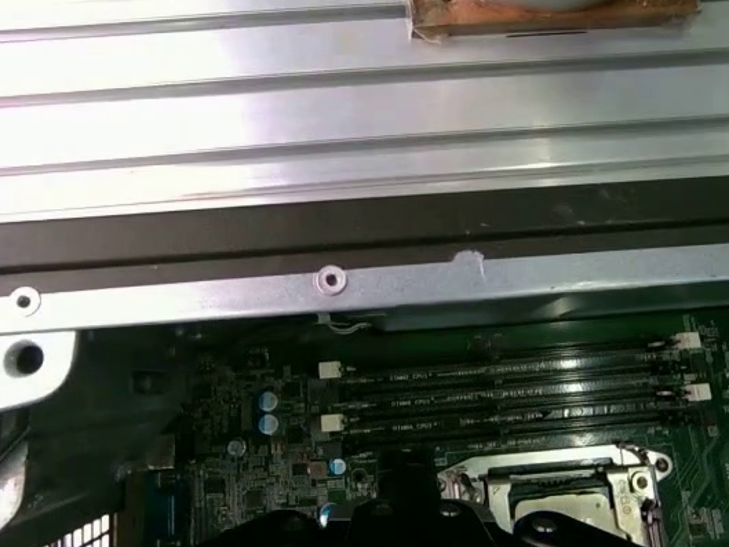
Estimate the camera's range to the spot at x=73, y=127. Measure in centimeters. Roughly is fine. Around 27 centimeters.
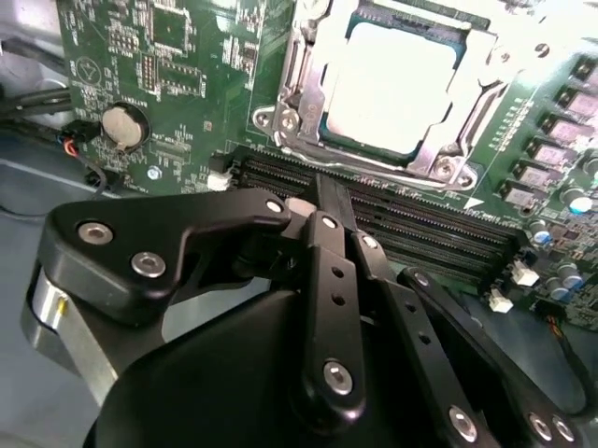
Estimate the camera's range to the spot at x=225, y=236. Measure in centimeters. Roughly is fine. Around 10 centimeters.
